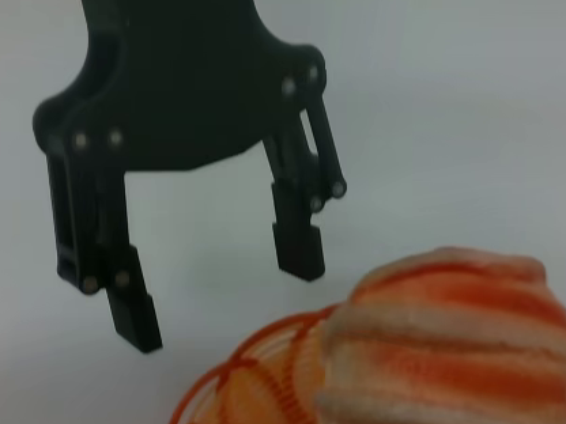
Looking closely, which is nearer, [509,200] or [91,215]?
[91,215]

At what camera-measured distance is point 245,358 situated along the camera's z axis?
0.28m

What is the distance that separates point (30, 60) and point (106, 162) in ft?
0.76

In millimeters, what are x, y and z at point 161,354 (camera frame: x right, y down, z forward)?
(-47, 55, 317)

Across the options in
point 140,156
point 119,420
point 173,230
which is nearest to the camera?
point 140,156

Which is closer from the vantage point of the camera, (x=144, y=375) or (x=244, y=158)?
(x=144, y=375)

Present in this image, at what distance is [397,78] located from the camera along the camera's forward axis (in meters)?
0.42

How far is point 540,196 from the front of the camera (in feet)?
1.27

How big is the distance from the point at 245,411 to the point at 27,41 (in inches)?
8.75

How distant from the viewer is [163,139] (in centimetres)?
19.0

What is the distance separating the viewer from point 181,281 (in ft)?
1.10

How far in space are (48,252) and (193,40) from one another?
0.18m

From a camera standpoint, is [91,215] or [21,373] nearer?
[91,215]

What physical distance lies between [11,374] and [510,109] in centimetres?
26.7

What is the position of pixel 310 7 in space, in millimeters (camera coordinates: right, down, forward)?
(15, -109, 442)

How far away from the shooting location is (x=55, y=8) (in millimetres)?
415

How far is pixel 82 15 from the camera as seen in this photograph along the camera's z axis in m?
0.41

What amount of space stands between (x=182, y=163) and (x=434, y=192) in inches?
8.22

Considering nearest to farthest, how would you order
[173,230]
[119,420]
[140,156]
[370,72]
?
[140,156] < [119,420] < [173,230] < [370,72]

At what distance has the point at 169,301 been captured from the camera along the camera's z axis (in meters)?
0.33

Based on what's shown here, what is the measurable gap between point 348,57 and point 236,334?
0.17m

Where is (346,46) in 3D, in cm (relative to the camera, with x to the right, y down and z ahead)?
(3.2, -8.5, 42.8)

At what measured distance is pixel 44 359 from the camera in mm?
309
